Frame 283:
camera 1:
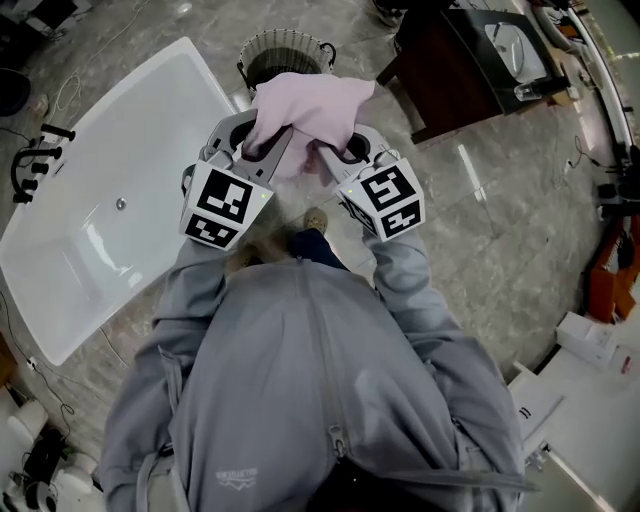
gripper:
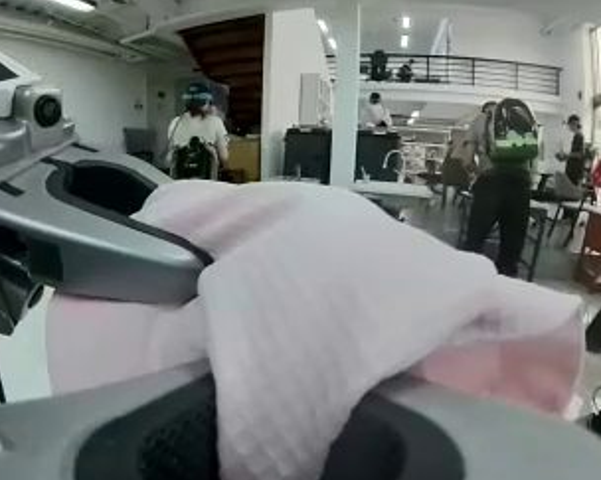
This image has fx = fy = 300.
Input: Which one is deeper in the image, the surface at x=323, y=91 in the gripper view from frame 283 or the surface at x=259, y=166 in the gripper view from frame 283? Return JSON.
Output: {"estimate": "surface at x=323, y=91 in the gripper view from frame 283"}
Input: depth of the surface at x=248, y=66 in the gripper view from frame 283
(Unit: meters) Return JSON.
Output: {"estimate_m": 3.73}
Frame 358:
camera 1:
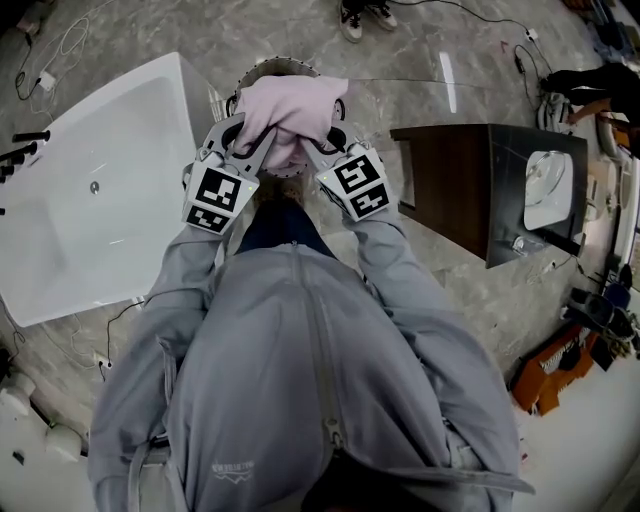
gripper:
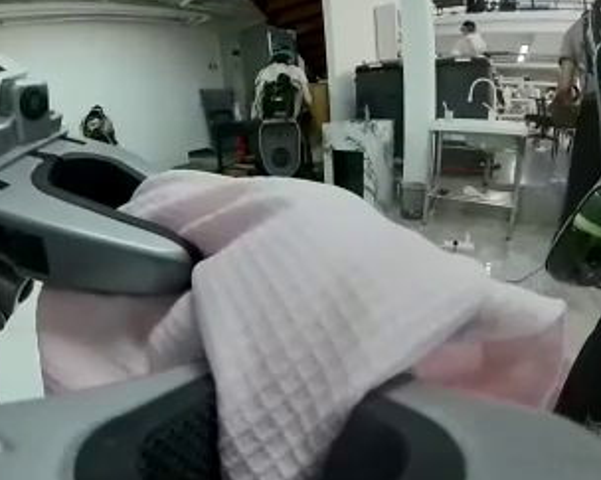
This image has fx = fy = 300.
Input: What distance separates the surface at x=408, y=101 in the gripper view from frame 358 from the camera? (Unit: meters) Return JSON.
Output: {"estimate_m": 2.23}
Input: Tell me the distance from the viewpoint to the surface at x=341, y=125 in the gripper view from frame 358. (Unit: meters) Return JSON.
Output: {"estimate_m": 2.20}
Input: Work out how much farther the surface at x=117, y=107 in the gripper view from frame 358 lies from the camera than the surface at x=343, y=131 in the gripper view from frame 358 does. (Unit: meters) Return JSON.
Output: {"estimate_m": 1.20}
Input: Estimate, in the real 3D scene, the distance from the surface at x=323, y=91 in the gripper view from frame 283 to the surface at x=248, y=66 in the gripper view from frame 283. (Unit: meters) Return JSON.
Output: {"estimate_m": 1.16}
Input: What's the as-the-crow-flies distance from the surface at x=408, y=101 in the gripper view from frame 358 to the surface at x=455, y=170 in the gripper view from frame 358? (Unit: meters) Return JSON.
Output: {"estimate_m": 0.75}
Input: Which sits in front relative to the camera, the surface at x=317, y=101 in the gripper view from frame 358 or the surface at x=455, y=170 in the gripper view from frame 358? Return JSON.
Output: {"estimate": "surface at x=455, y=170 in the gripper view from frame 358"}
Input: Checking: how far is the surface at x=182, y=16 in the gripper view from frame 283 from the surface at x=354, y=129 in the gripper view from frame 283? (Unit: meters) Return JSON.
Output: {"estimate_m": 2.43}
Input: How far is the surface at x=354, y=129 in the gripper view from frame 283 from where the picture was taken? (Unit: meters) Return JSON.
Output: {"estimate_m": 2.72}
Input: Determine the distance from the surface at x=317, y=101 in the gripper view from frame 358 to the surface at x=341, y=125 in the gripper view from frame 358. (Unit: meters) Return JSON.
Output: {"estimate_m": 0.85}
